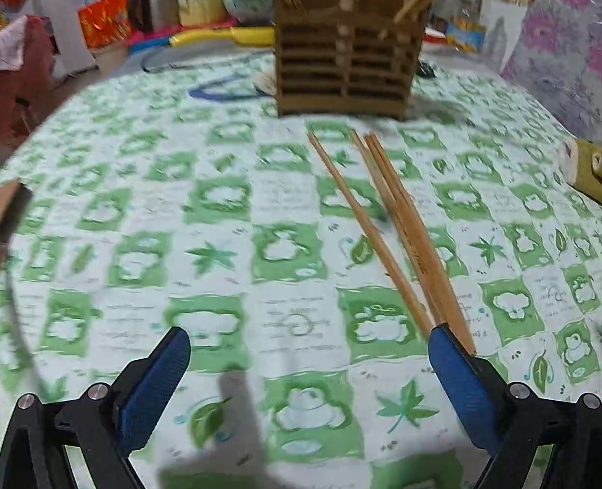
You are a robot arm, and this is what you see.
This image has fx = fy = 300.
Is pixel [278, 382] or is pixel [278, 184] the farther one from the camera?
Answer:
pixel [278, 184]
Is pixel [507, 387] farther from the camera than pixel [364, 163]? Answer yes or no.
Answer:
no
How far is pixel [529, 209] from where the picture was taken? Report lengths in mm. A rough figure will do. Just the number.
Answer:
209
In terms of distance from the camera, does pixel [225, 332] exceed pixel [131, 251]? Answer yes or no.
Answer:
no
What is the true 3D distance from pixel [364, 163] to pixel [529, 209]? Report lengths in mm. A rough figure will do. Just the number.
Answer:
161
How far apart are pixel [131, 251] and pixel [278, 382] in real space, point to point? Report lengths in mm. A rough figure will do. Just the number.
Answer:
123
